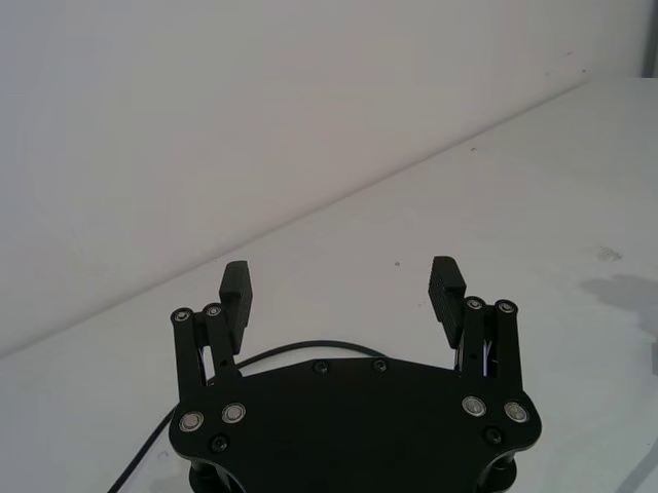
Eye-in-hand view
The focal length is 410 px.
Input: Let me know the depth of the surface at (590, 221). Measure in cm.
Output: Somewhere near 35 centimeters.
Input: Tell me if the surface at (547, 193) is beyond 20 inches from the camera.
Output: no
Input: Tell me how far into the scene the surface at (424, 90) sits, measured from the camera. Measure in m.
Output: It's 0.52 meters away.
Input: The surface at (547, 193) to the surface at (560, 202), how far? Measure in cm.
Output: Somewhere around 2 centimeters.
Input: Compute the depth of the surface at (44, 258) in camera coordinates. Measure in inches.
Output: Maybe 14 inches.
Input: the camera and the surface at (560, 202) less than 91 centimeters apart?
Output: yes
